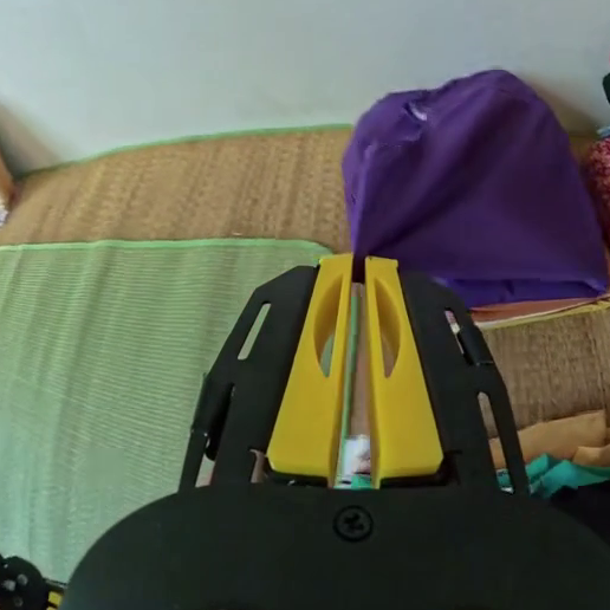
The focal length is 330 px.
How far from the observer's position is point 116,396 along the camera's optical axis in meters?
0.450

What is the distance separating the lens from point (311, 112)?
517 millimetres

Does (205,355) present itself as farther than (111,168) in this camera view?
No

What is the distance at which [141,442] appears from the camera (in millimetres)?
419

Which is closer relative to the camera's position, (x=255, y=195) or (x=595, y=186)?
(x=595, y=186)

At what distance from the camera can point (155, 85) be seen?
0.485 meters

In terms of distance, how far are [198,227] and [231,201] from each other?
7.0 cm

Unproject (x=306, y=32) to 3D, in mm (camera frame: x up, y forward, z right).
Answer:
(387, 374, -12)

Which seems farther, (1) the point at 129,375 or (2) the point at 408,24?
(1) the point at 129,375

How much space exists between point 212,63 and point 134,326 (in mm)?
434

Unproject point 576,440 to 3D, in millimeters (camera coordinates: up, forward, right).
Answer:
(-143, 240, 257)

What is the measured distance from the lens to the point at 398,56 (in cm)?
38.4

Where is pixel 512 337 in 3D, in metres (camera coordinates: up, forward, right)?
(-0.046, 0.356, 0.253)

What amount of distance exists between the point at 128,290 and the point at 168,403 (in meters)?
0.204

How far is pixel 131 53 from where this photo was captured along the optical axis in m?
0.421

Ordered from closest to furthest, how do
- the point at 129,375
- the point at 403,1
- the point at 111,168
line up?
the point at 403,1, the point at 129,375, the point at 111,168

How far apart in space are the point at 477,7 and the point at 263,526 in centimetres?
53.4

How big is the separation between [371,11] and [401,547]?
0.521 metres

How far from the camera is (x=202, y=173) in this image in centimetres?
57.5

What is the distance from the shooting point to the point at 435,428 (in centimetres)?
6.5

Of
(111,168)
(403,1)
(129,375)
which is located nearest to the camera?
(403,1)

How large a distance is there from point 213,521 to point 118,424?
1.581ft

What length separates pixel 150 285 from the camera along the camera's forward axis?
0.508 m
